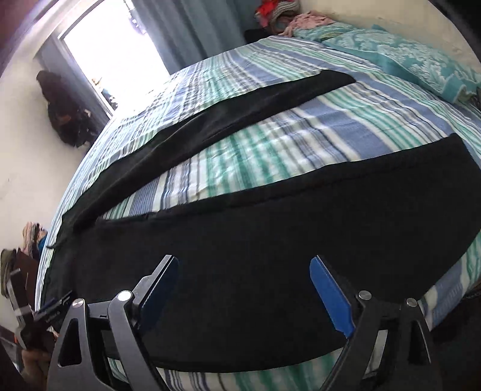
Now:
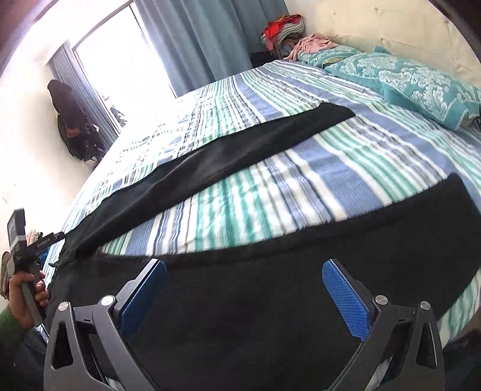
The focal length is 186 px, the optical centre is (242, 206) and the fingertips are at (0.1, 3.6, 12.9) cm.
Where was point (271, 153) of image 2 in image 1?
[277, 111]
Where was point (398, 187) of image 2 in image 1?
[404, 139]
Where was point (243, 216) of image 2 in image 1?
[258, 162]
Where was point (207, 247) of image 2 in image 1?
[222, 193]
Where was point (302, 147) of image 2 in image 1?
[307, 106]
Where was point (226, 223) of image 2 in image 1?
[241, 170]
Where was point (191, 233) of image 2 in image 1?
[202, 183]
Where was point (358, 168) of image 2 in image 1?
[365, 122]
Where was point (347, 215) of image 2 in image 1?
[360, 157]
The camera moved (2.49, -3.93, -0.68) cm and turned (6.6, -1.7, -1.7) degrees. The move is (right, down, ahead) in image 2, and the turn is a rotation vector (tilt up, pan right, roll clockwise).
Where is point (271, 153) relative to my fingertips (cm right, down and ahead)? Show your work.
Same point in image 1: (277, 111)
Lens distortion: too large to triangulate
Estimated depth ≈ 31.9 cm
Right of the camera ≈ 5.1 cm
Down from the camera ≈ -9.5 cm
Offset = (right, down, depth) - fingertips = (5.1, -9.5, 31.9) - (0.1, 3.6, 12.9) = (5.0, -13.1, 19.0) cm
Is that point where the fingertips would close? no
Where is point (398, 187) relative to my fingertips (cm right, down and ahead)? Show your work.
Same point in image 1: (404, 139)
Lens distortion: too large to triangulate
Estimated depth ≈ 17.3 cm
Right of the camera ≈ 19.9 cm
Down from the camera ≈ -2.5 cm
Offset = (right, down, depth) - fingertips = (19.9, -2.5, 17.3) - (0.1, 3.6, 12.9) = (19.8, -6.1, 4.4) cm
Is that point where the fingertips would close? no
